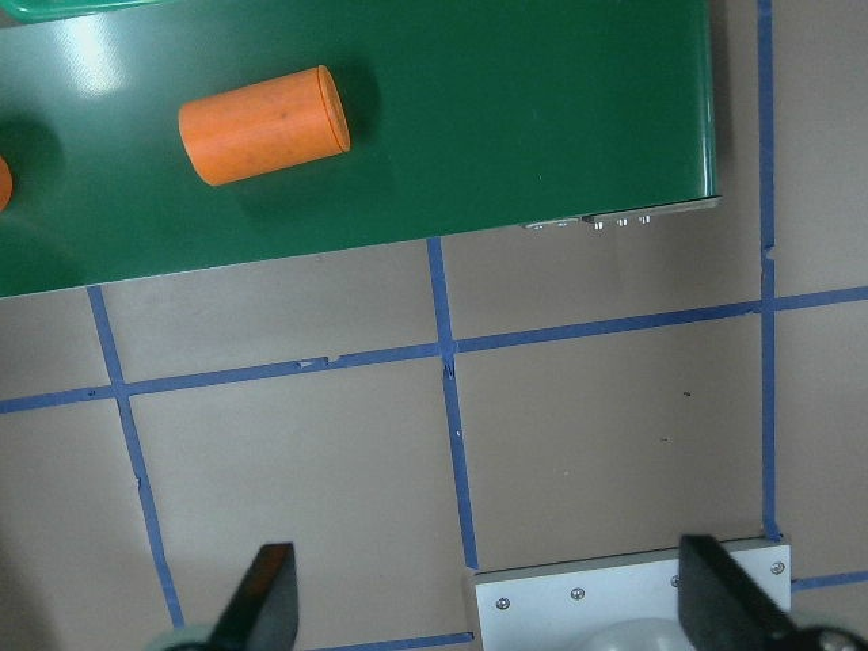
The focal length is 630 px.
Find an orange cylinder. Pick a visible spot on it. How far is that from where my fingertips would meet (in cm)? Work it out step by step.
Where the fingertips would meet: at (483, 552), depth ~ 16.0 cm
Orange cylinder: at (278, 122), depth ~ 33.6 cm
Forward = object depth - fingertip depth = 33.6 - 16.0 = 17.6 cm
Right of the fingertips ~ -9.6 cm
Down from the fingertips ~ -16.6 cm
Total distance = sqrt(forward**2 + right**2 + down**2) = sqrt(17.6**2 + (-9.6)**2 + (-16.6)**2) = 26.0 cm
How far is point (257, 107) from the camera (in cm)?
33.6
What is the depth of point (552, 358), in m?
0.469
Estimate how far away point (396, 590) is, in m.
0.512
